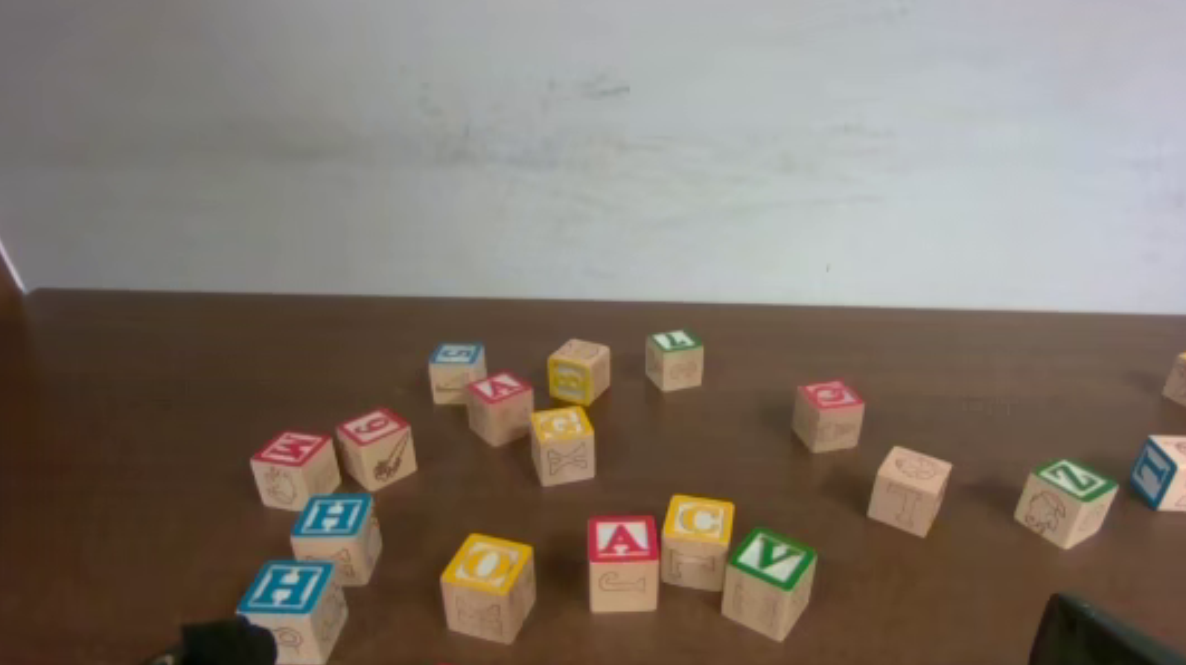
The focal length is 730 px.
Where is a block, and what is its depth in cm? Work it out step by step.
Pixel: (488, 576)
Opposite edges: (478, 637), (499, 539)
Size in the image = √((499 − 478)² + (637 − 539)²) = 100 px
Real size ≈ 4.2 cm
Depth = focal length × real size ÷ size in the image = 730 × 4.2 ÷ 100 = 30.7 cm
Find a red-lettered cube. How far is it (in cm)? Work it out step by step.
Pixel: (295, 465)
Opposite edges: (258, 482), (334, 456)
Size in the image = √((334 − 258)² + (482 − 456)²) = 80 px
Real size ≈ 3.9 cm
Depth = focal length × real size ÷ size in the image = 730 × 3.9 ÷ 80 = 35.6 cm
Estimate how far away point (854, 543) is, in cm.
36.5
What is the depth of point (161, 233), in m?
0.606
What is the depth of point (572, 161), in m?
0.566
